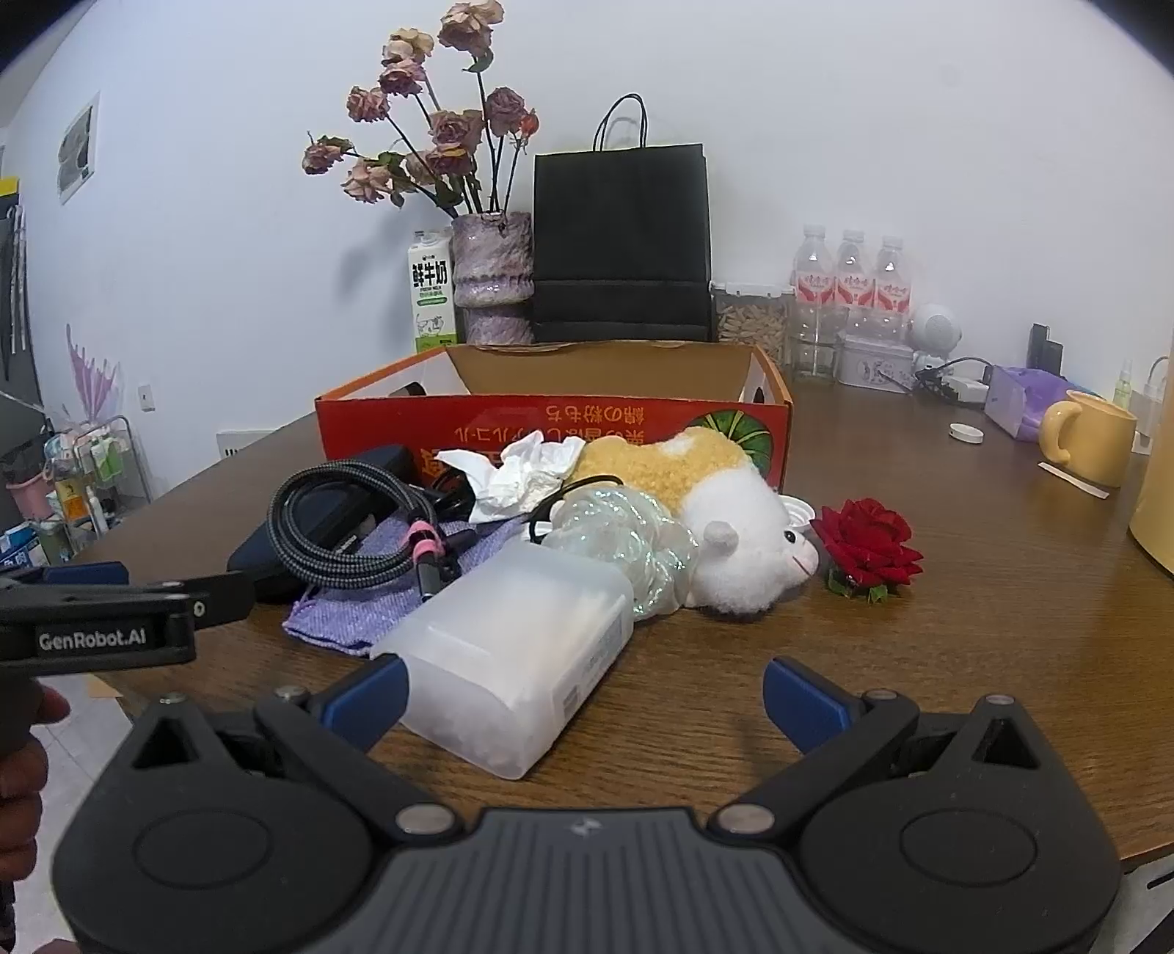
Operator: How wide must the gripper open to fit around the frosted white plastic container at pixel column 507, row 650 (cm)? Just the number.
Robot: 6.3
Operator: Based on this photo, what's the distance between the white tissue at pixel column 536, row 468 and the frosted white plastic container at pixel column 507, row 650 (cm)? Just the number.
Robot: 14.2
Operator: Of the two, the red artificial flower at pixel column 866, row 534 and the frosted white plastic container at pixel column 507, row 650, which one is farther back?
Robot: red artificial flower
